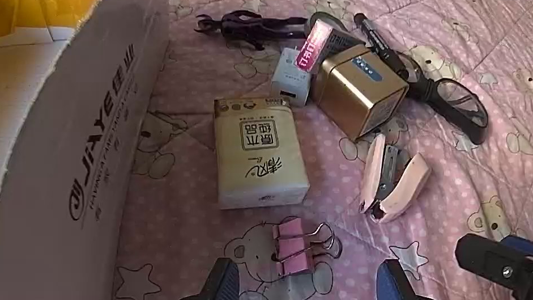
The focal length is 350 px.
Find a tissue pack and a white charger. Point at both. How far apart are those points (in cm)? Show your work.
Tissue pack: pixel (259, 155), depth ≈ 21.2 cm
White charger: pixel (293, 81), depth ≈ 25.9 cm
Difference across the image ≈ 6.2 cm
Depth difference = 25.9 - 21.2 = 4.7 cm
Distance = √(difference across the image² + depth difference²) = √(6.2² + 4.7²) = 7.8 cm
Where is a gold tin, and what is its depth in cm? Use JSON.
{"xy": [361, 87], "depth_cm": 23.3}
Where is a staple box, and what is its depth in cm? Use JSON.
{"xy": [316, 47], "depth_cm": 23.6}
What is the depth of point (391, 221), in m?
0.23
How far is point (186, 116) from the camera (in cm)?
24.5
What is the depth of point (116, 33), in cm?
15.0
